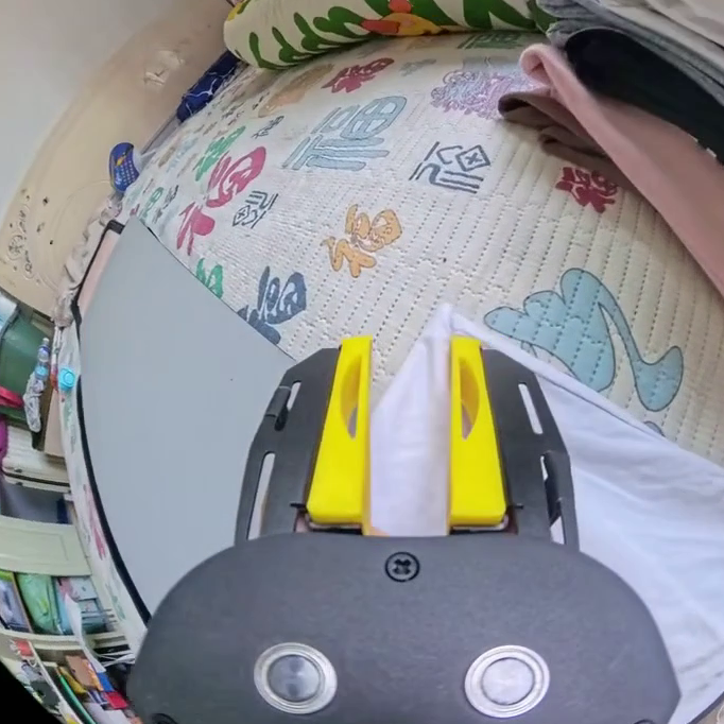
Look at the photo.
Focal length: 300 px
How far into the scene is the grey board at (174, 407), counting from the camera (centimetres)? roughly 59.6 cm
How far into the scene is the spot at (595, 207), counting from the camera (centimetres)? roughly 29.5 cm
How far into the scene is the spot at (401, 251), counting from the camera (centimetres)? roughly 41.9 cm
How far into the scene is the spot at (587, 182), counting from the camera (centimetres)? roughly 30.4 cm
